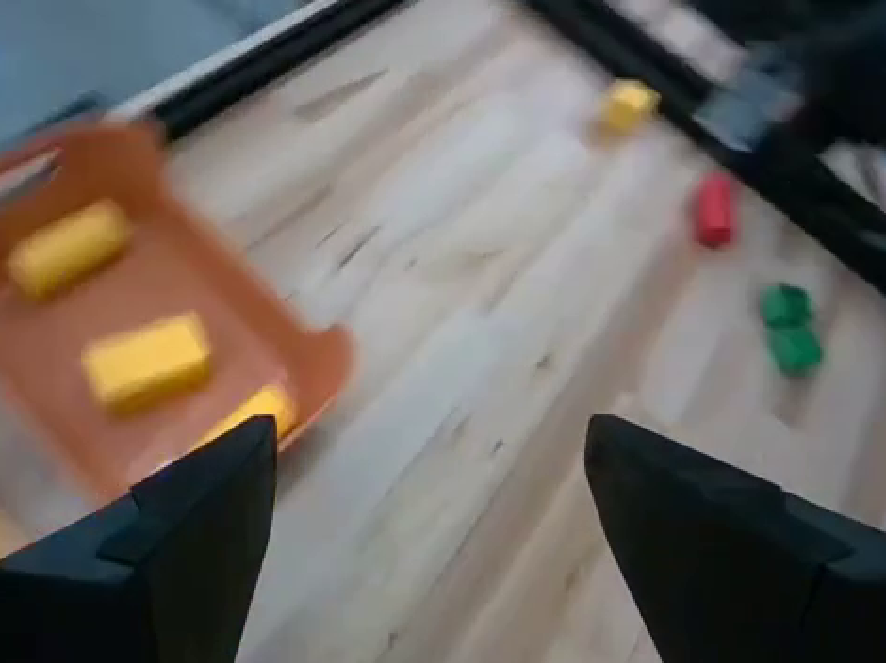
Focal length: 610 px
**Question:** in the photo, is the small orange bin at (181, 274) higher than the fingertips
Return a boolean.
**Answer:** true

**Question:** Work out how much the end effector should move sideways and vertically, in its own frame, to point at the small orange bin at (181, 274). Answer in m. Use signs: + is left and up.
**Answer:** (+0.131, -0.033)

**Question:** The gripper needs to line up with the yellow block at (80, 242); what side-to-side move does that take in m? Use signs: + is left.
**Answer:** +0.179

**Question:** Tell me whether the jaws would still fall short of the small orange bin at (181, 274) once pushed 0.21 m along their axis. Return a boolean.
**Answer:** true

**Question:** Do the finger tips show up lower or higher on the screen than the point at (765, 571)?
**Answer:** higher

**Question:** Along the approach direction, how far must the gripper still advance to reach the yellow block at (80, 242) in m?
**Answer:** 0.251

